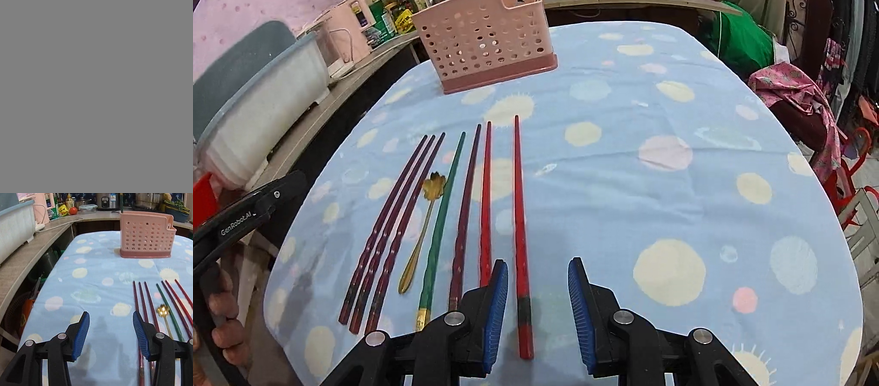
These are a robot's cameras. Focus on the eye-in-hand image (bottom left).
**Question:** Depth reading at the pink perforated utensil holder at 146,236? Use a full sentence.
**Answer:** The distance between the lens and the pink perforated utensil holder at 146,236 is 30.0 cm.

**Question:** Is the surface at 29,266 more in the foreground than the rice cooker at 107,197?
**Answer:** yes

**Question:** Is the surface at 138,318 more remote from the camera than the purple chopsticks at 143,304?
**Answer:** no

